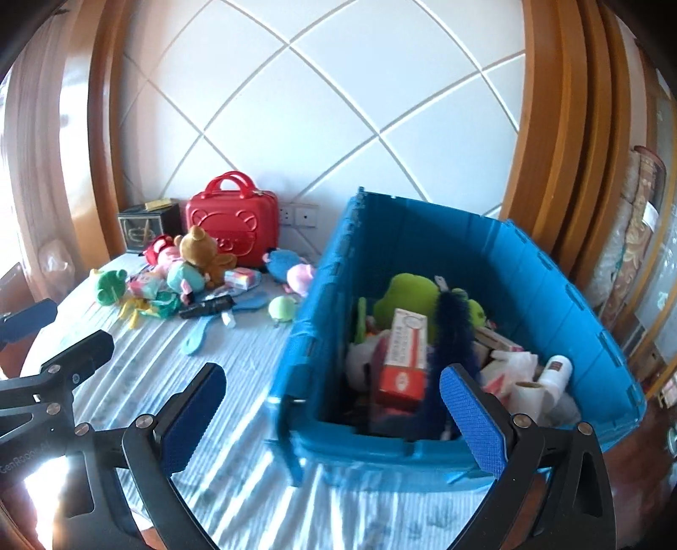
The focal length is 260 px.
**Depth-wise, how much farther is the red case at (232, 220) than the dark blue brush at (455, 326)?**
38.5cm.

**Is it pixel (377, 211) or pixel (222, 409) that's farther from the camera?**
Pixel (377, 211).

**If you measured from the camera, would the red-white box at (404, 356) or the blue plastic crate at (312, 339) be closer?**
The blue plastic crate.

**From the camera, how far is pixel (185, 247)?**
61.4cm.

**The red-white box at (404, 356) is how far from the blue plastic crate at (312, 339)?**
11.3cm.

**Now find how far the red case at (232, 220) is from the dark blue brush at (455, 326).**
63.9cm.

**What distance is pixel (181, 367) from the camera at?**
47.2cm.

